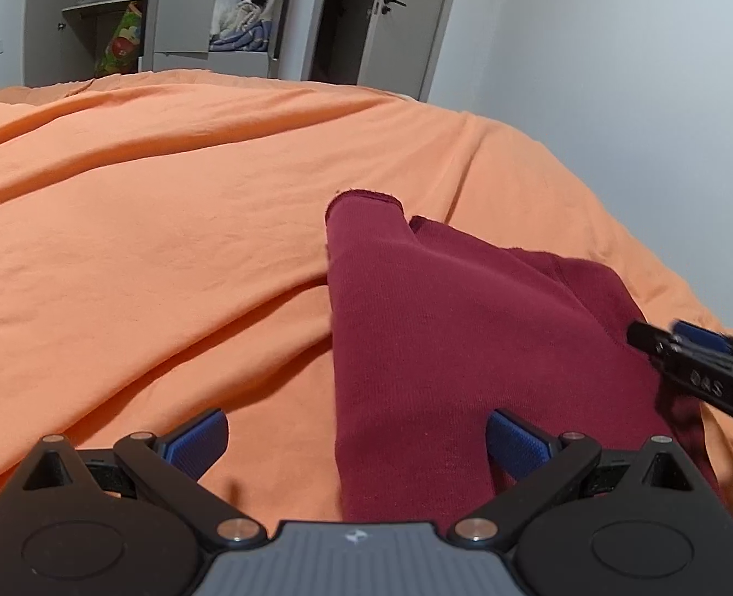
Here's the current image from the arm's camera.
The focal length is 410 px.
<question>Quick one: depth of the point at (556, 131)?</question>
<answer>2015 millimeters</answer>
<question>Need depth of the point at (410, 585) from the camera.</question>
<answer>52 millimeters</answer>
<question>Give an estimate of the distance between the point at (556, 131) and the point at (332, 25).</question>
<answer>2870 millimeters</answer>
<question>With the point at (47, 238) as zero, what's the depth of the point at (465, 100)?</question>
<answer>2656 millimeters</answer>
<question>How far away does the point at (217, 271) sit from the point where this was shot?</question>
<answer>258 millimeters</answer>
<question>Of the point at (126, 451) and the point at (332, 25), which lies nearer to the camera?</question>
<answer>the point at (126, 451)</answer>
